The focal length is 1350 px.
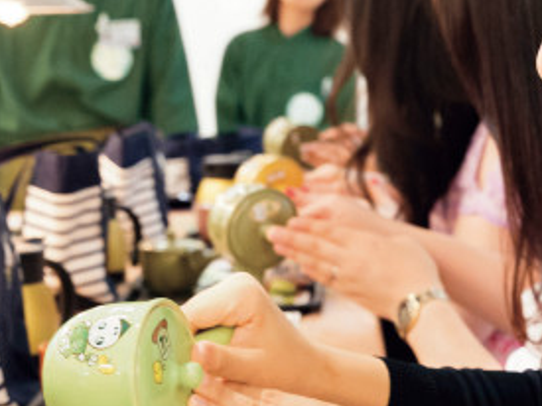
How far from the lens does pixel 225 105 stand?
225 inches

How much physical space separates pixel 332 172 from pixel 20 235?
1.90 feet

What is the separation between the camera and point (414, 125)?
2276mm

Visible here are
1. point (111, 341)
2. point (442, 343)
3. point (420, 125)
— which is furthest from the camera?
point (420, 125)

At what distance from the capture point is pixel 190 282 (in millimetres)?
2483

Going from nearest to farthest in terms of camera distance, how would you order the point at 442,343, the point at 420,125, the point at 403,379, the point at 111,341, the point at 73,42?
1. the point at 111,341
2. the point at 403,379
3. the point at 442,343
4. the point at 420,125
5. the point at 73,42

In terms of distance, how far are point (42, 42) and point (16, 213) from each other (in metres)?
1.27

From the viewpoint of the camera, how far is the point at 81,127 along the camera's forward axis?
13.8 feet

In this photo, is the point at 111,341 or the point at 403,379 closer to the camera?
the point at 111,341

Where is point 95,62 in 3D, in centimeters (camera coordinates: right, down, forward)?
(-54, -44, 430)

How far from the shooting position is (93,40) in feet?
14.1

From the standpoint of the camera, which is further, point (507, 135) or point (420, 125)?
point (420, 125)

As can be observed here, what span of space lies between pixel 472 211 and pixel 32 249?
0.65m

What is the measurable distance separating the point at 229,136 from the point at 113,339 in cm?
339

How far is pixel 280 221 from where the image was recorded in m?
2.14

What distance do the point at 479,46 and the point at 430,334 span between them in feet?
1.29

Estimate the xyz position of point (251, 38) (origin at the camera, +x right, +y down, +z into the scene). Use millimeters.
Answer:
(-78, -680, 5657)

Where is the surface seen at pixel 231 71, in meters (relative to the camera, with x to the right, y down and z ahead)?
(-0.16, -0.55, 5.70)

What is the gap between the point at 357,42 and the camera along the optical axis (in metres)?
2.36

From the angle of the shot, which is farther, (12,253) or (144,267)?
(144,267)

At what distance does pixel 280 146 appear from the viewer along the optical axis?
3.47 meters

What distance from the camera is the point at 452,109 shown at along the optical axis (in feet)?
7.47

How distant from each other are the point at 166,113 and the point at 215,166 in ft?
3.57
